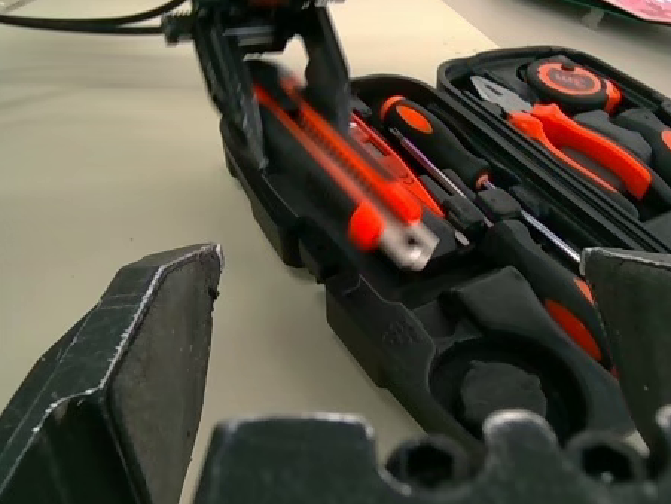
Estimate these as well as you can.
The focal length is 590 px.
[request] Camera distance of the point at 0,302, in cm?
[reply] Looks like 24.5 cm.
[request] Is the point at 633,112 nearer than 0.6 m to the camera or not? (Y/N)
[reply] Y.
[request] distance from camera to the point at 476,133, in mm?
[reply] Estimated at 332 mm.
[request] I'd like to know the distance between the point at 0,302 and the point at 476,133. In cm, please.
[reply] Roughly 24.9 cm.
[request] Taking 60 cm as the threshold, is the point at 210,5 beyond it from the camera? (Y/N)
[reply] N.
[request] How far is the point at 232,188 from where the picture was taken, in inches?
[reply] Roughly 12.2 in from the viewpoint.
